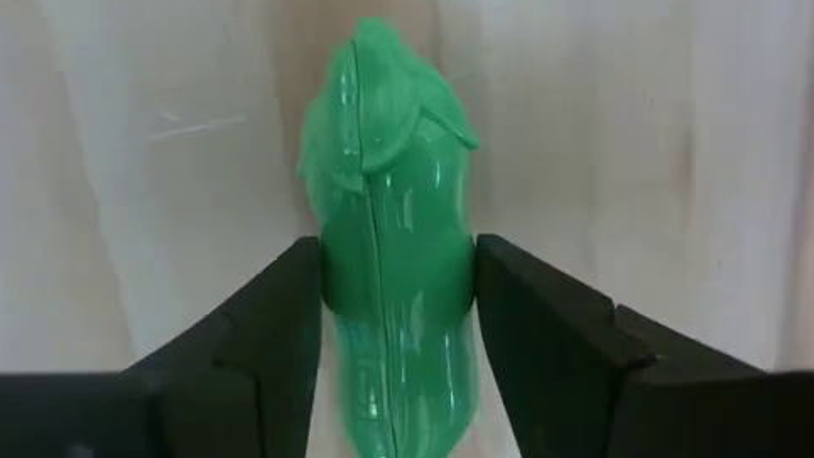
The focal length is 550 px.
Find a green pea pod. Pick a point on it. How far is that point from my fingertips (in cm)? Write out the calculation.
Where the fingertips would meet: at (400, 256), depth ≈ 10.9 cm
Green pea pod: at (387, 132), depth ≈ 9.1 cm
Forward = object depth − fingertip depth = 9.1 − 10.9 = -1.8 cm
Right of the fingertips ≈ -0.4 cm
Down from the fingertips ≈ -2.3 cm
Total distance = √(forward² + right² + down²) = √((-1.8)² + (-0.4)² + (-2.3)²) = 2.9 cm
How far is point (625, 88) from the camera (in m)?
0.116
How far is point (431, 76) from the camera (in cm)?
9.6
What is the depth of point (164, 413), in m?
0.036
